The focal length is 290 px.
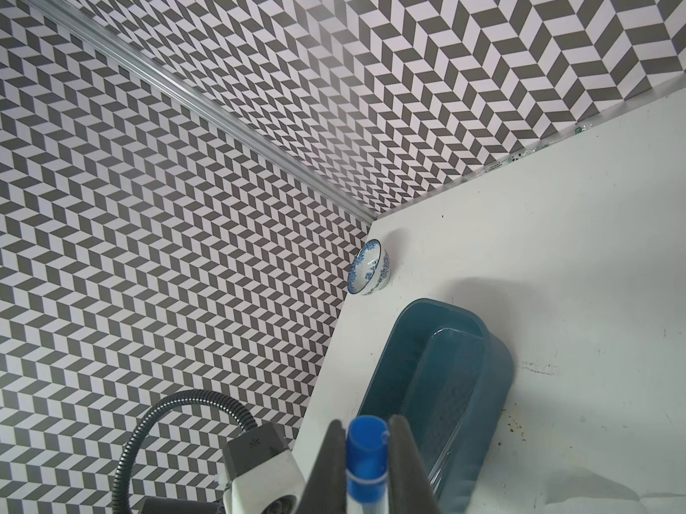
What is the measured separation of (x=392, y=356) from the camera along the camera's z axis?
396mm

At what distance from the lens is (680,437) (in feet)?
0.615

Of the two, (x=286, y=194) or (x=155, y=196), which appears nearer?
(x=155, y=196)

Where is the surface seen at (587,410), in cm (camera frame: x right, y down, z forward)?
(20.6, 12.1, 23.5)

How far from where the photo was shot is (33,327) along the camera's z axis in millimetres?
506

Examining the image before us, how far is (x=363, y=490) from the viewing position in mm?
77

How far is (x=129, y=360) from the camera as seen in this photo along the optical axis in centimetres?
56.4

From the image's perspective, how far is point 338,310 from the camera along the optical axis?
78.0cm

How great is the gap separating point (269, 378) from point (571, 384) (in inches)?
23.68

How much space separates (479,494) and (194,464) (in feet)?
1.942

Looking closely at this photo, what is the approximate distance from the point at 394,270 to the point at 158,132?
1.861ft

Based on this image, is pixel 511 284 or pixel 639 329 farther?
pixel 511 284

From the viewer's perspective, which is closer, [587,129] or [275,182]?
[587,129]

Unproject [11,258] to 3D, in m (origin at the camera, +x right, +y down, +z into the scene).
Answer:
(-0.567, 0.003, 0.502)

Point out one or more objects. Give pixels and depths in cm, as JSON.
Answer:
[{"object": "test tube", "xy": [366, 450], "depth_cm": 7.6}]

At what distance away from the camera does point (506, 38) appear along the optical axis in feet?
1.117

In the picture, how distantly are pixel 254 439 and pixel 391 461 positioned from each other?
0.112 meters

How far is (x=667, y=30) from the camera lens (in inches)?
10.88
